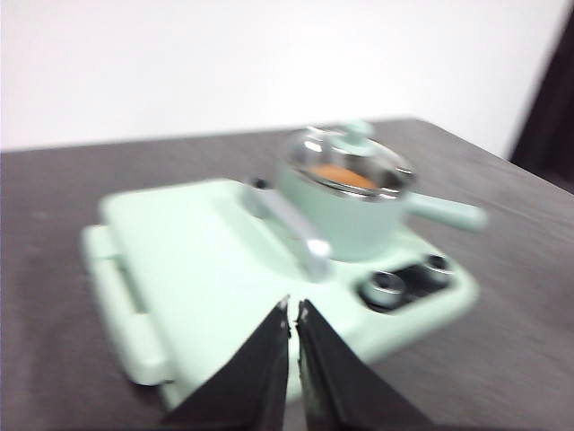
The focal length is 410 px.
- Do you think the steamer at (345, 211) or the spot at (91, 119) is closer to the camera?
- The steamer at (345, 211).
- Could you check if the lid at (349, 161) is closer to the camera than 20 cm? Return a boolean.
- False
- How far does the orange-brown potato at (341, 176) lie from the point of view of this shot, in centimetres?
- 44.2 cm.
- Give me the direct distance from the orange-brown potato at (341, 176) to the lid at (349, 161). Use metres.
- 0.024 m.
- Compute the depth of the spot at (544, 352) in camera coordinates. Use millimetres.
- 465 mm.
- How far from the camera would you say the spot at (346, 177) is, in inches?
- 17.5 in.
